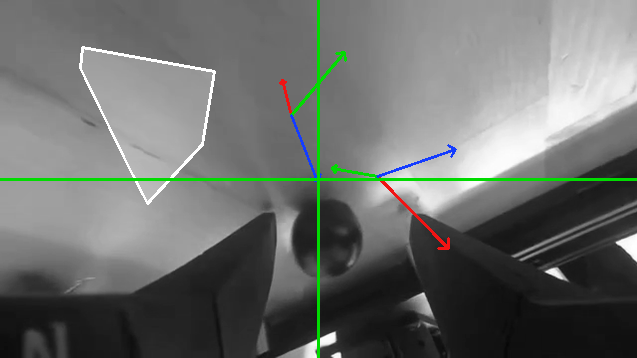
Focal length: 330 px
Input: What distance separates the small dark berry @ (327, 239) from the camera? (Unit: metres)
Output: 0.096 m from the camera.
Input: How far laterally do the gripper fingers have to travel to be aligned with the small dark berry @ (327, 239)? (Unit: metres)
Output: 0.008 m left, approximately.
